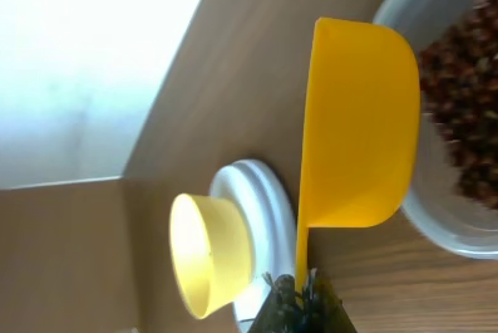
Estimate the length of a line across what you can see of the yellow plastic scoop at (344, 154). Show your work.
Actual size: about 3.1 cm
Edges: (302, 152), (415, 160)
Apparent size = sqrt((415 - 302)^2 + (160 - 152)^2) = 113 px
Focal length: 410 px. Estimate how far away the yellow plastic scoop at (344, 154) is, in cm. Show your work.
Distance = focal length * actual size / apparent size = 410 * 3.1 / 113 = 11.2 cm
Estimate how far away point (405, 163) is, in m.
0.110
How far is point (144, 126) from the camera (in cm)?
88.9
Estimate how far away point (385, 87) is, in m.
0.110
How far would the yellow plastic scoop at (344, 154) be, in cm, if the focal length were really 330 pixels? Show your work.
Distance = focal length * actual size / apparent size = 330 * 3.1 / 113 = 9.1 cm
